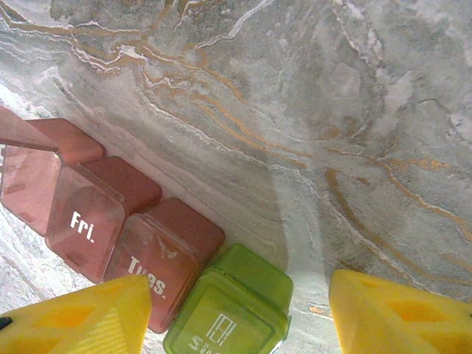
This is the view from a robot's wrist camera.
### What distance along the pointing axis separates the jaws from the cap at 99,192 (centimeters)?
~1.3 cm

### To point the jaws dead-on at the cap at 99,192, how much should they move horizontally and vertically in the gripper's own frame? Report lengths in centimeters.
4.6 cm to the left, 2.8 cm up

